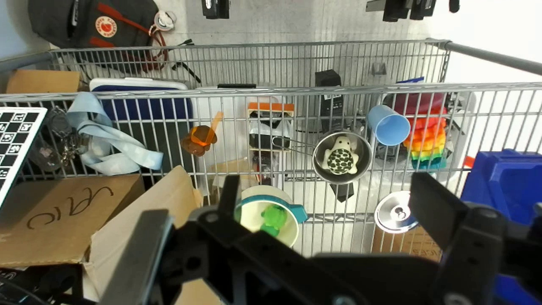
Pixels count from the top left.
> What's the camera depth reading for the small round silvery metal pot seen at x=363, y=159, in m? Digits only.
0.554
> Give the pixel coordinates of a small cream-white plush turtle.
x=341, y=160
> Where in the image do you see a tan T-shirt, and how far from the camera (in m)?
tan T-shirt not found
